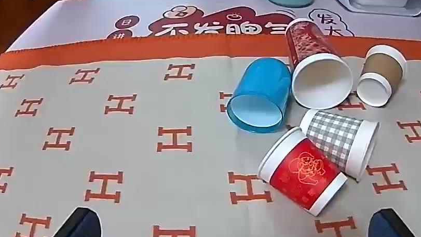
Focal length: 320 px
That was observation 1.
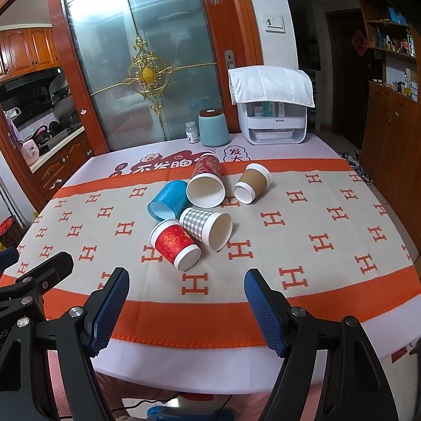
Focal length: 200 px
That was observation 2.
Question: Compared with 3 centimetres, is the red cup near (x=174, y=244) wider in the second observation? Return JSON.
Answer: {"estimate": true}

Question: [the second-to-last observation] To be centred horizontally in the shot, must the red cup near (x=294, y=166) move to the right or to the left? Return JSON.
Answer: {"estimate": "left"}

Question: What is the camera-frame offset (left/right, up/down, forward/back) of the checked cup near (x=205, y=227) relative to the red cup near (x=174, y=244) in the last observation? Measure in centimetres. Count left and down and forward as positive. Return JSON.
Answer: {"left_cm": -5.5, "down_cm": -2.9, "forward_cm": 0.9}

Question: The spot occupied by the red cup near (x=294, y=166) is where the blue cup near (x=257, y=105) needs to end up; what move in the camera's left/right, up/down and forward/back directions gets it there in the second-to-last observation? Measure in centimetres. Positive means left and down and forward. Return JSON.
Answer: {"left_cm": -3.2, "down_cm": 6.8, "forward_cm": -9.4}

